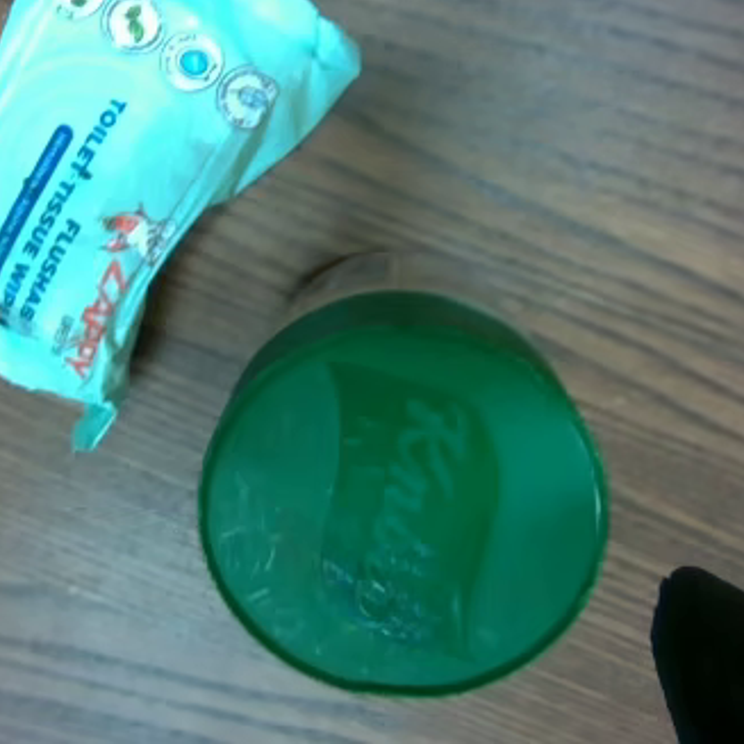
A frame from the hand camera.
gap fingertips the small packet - 0.120 m
